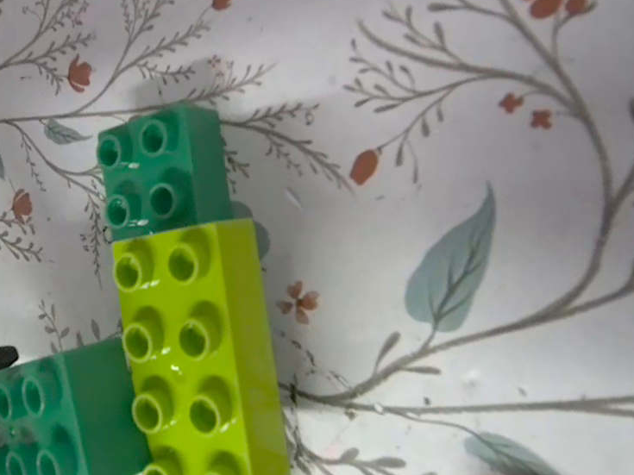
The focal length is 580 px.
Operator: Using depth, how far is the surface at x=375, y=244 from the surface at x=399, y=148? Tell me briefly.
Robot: Close to 23 millimetres.
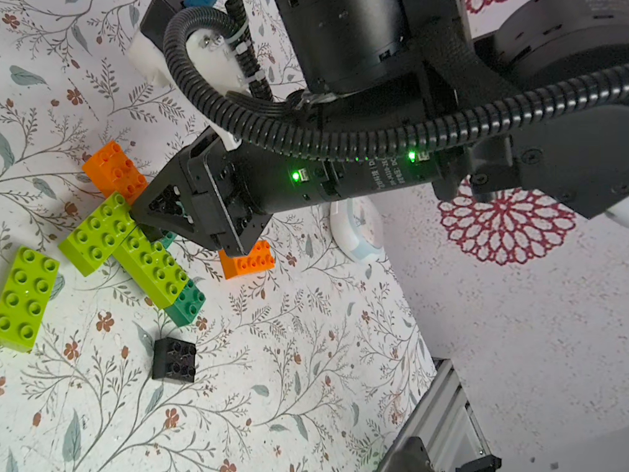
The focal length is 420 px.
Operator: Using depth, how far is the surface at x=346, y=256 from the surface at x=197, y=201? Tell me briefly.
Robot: Close to 428 millimetres.
